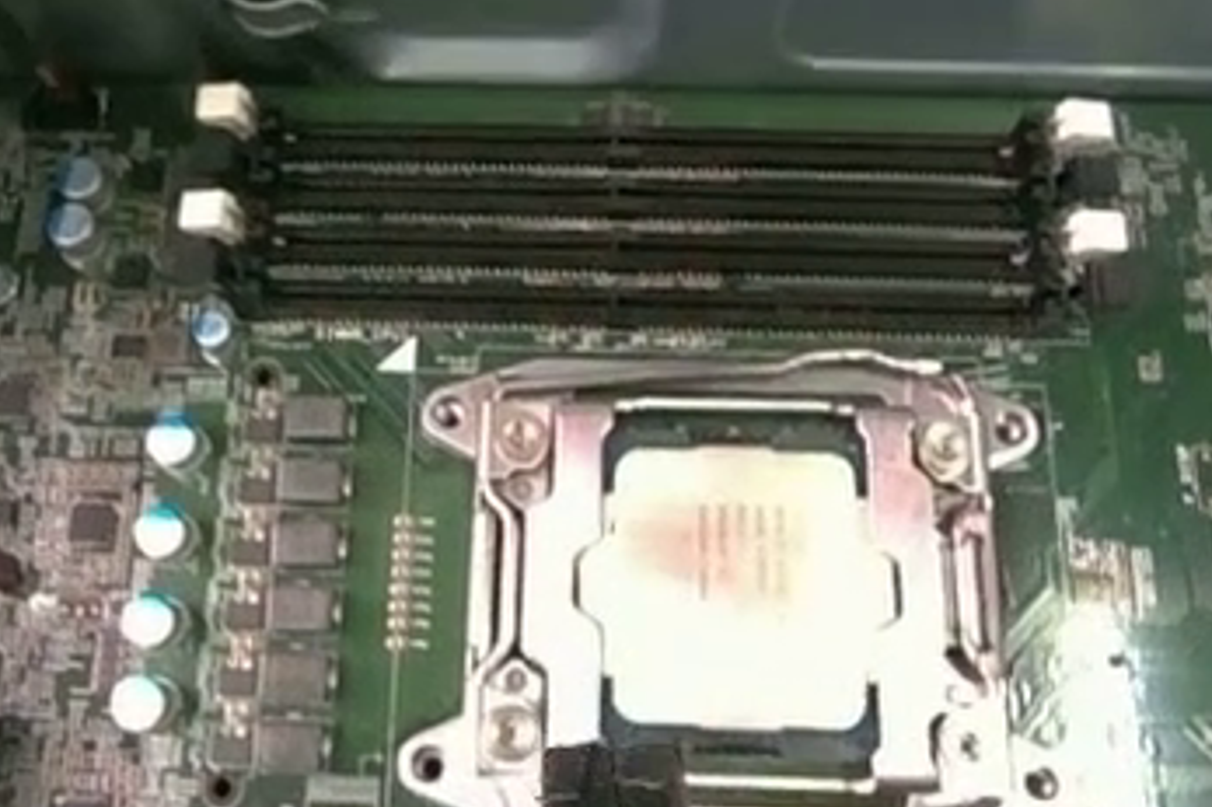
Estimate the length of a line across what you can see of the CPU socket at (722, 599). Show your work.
True size ≈ 8.4 cm
Opposite edges: (469, 599), (1000, 599)
Size in the image = 1000 − 469 = 531 px
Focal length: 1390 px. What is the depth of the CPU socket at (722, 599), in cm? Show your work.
Depth = focal length × true size ÷ size in the image = 1390 × 8.4 ÷ 531 = 22.0 cm
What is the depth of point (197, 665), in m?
0.222
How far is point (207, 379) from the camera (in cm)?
23.9
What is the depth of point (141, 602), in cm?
21.7
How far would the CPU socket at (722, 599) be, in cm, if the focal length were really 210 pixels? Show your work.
Depth = focal length × true size ÷ size in the image = 210 × 8.4 ÷ 531 = 3.3 cm
